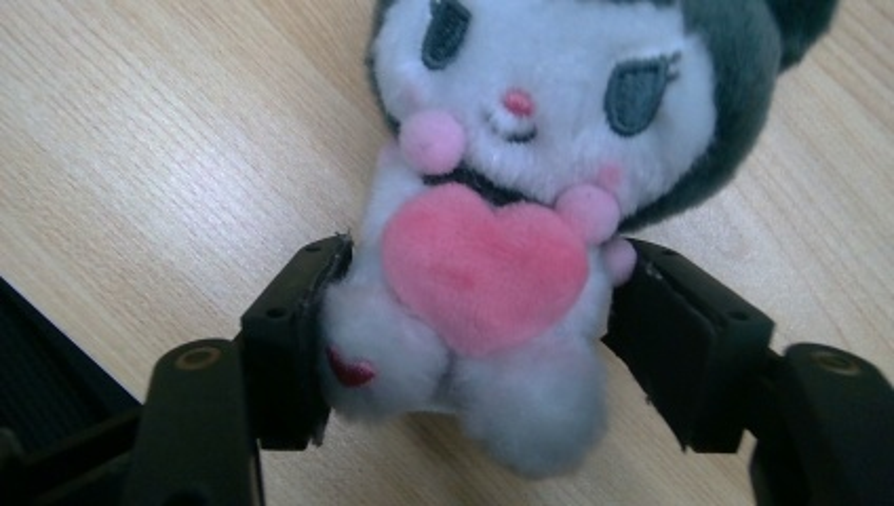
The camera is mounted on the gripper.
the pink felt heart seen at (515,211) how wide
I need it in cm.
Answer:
Probably around 3.1 cm.
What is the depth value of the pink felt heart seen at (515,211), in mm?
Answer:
The pink felt heart seen at (515,211) sits about 70 mm away.
